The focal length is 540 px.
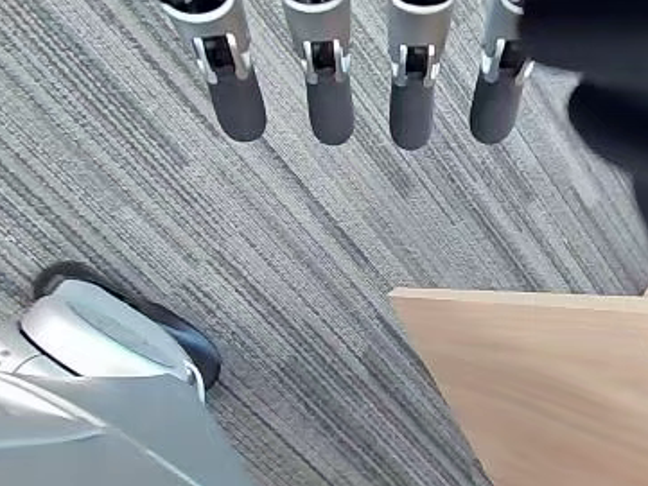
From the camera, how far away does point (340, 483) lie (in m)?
0.678

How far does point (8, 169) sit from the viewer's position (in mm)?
546

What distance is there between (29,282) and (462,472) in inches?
23.06

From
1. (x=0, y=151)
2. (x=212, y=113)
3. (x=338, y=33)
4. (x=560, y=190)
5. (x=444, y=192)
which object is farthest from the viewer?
(x=560, y=190)

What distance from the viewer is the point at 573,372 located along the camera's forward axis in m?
0.436

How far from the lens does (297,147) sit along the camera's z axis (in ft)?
2.194

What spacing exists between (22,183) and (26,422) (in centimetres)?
39.1

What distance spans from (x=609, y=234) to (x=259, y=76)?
2.190ft

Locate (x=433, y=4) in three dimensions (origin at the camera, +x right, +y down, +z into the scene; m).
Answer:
(0.025, -0.055, 0.122)

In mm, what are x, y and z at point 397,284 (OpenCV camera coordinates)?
(100, 55, 723)

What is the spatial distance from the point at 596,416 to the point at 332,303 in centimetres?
33.3

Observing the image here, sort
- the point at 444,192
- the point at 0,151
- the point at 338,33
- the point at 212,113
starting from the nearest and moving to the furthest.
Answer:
the point at 338,33
the point at 0,151
the point at 212,113
the point at 444,192

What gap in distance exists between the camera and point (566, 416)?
48.1cm

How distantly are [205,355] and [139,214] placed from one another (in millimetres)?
164

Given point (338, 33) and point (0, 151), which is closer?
point (338, 33)

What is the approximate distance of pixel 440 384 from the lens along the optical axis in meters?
0.670

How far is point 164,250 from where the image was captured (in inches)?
23.69

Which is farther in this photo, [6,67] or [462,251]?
[462,251]

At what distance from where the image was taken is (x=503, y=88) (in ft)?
0.467

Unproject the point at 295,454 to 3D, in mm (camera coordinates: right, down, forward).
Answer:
(-31, 248, 656)

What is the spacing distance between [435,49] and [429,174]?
2.058ft

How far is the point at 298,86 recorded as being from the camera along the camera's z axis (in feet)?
2.206

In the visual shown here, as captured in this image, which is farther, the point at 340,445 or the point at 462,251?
the point at 462,251
